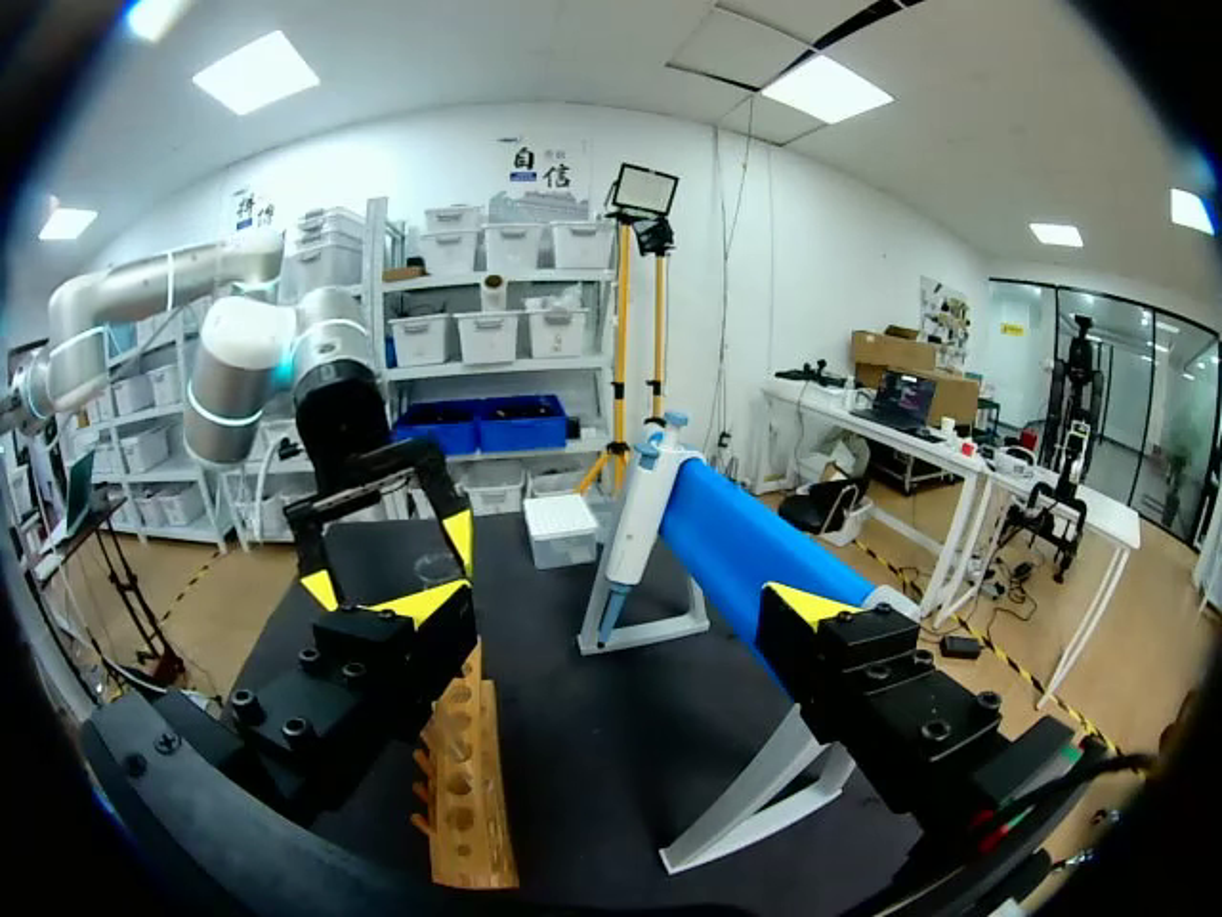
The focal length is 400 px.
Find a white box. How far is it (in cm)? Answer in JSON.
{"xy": [562, 526], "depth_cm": 61.2}
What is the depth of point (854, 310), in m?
2.805
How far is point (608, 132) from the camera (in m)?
1.985
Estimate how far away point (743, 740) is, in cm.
30.3
